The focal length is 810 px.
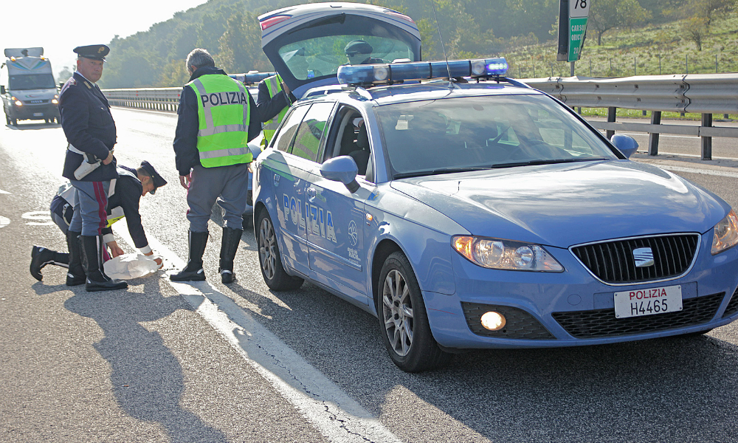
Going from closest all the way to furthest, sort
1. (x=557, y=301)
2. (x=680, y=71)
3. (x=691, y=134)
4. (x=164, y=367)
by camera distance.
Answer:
(x=557, y=301), (x=164, y=367), (x=691, y=134), (x=680, y=71)

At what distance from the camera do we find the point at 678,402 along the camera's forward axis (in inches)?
144

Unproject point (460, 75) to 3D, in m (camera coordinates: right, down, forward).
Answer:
(0.68, -1.08, 5.95)

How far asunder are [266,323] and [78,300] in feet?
6.22

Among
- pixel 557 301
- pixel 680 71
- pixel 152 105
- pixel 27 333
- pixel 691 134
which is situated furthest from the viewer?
pixel 680 71

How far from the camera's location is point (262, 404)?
4004 millimetres

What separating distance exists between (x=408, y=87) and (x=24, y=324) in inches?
126

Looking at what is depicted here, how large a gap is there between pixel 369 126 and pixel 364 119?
0.37 feet

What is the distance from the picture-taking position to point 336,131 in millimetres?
5508

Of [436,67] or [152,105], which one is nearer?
[436,67]

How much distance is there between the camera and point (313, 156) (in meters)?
5.70

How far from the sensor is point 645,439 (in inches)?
128

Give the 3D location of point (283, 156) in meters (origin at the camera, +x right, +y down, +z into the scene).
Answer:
(-0.66, -0.50, 6.23)

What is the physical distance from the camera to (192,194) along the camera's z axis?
6.89 meters

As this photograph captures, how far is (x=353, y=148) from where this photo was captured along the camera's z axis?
5.35 m

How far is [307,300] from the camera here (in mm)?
6137

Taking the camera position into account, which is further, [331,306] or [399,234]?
[331,306]

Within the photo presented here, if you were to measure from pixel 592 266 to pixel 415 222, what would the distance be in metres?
0.92

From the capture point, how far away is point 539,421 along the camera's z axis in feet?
11.6

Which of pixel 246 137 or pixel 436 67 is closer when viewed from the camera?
pixel 436 67

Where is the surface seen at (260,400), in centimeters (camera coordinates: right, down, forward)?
(-55, 90, 406)

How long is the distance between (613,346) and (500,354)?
63 centimetres

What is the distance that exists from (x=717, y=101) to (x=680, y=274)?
8.13 meters
